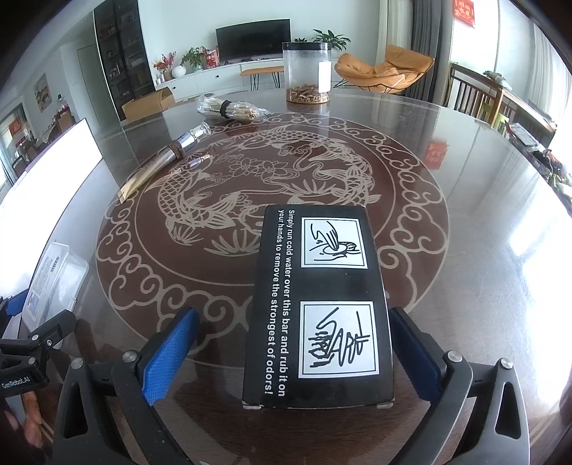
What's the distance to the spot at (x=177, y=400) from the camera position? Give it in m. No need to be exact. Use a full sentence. The spot at (x=177, y=400) is at a depth of 0.09 meters.
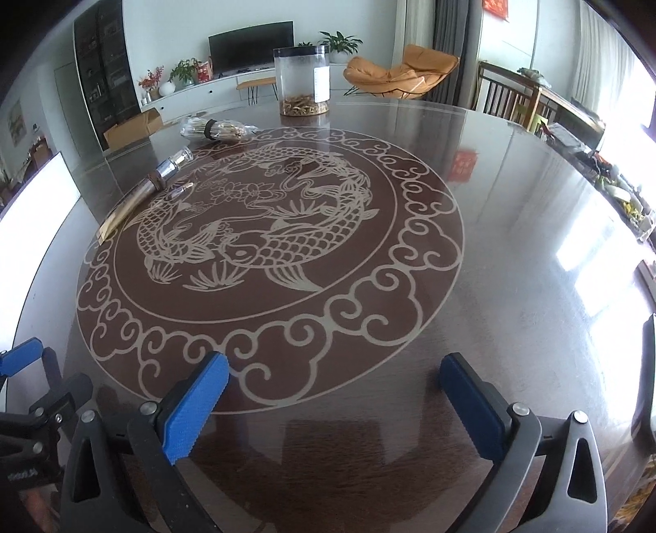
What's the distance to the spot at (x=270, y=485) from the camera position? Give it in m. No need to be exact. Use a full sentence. The spot at (x=270, y=485) is at a depth of 0.08 meters.
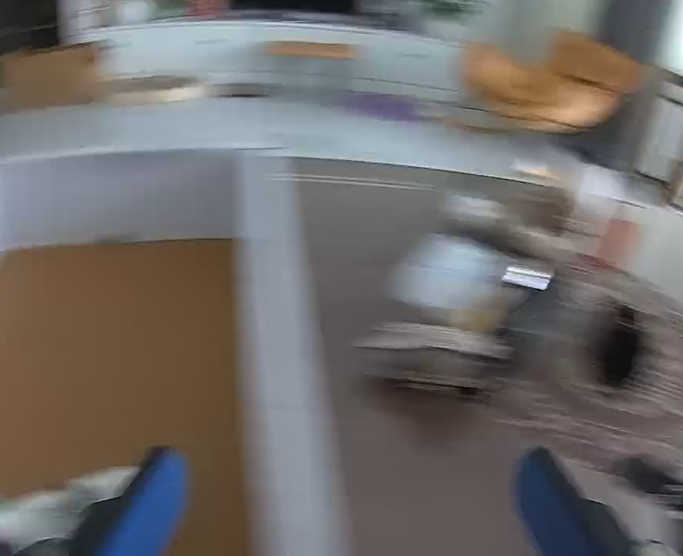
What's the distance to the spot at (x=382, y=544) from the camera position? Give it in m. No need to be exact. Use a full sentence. The spot at (x=382, y=544) is at a depth of 0.25 meters.
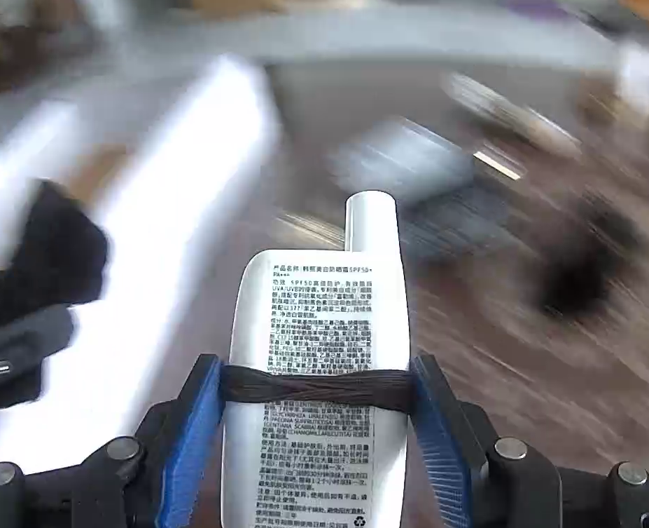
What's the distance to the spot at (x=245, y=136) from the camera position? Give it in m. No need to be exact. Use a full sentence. The spot at (x=245, y=136) is at a depth of 0.48 meters.
